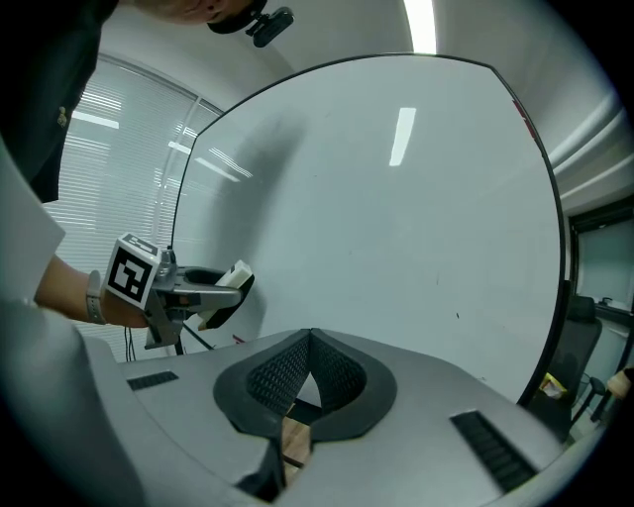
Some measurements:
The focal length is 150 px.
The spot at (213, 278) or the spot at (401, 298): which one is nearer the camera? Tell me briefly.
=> The spot at (401, 298), by the look of it.
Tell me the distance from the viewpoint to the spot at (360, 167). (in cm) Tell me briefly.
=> About 22.7 centimeters from the camera.
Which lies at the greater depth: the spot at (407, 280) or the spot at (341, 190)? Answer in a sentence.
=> The spot at (341, 190), it's more distant.
